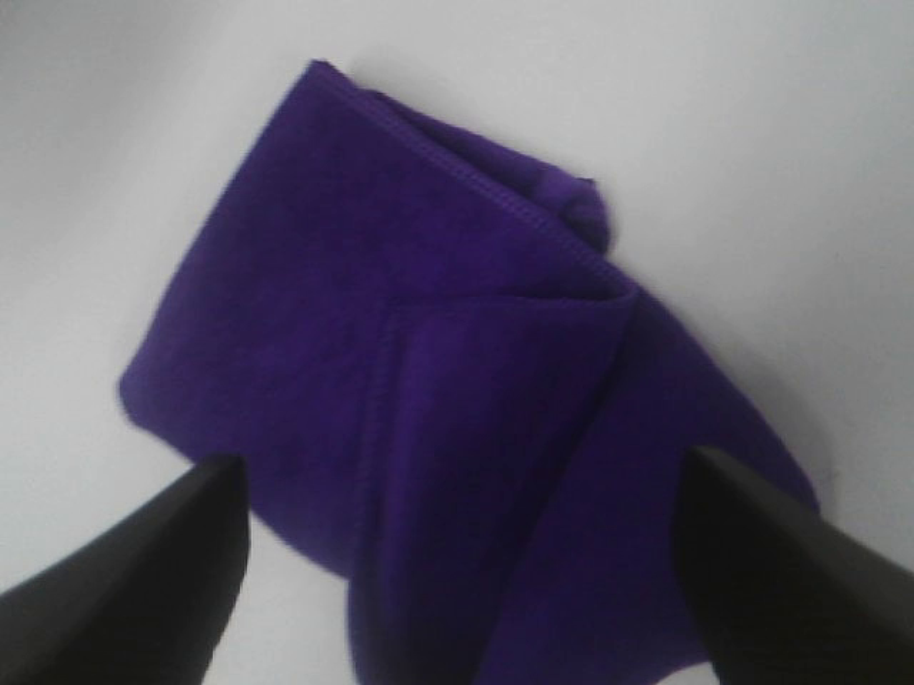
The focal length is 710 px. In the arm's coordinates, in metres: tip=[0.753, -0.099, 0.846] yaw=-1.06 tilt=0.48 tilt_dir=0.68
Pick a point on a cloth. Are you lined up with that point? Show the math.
Cloth: pixel (461, 407)
Going straight down, the gripper lands at: (476, 459)
Offset right in the picture ≈ -0.004 m
Offset up in the picture ≈ 0.015 m
Picture right, in the arm's axes = (cos(yaw), sin(yaw)) = (cos(-1.06), sin(-1.06)) = (0.489, -0.872)
Picture up, in the arm's axes = (-sin(yaw), cos(yaw)) = (0.872, 0.489)
Move = offset right × picture right + offset up × picture up = -0.004 × (0.489, -0.872) + 0.015 × (0.872, 0.489) = (0.011, 0.011) m
New position = tip + move = (0.753, -0.099) + (0.011, 0.011) = (0.764, -0.088) m
Distance to move = √(0.011² + 0.011²) = 0.016 m
Lined up (within 0.02 m)? 0.016 < 0.02, so yes
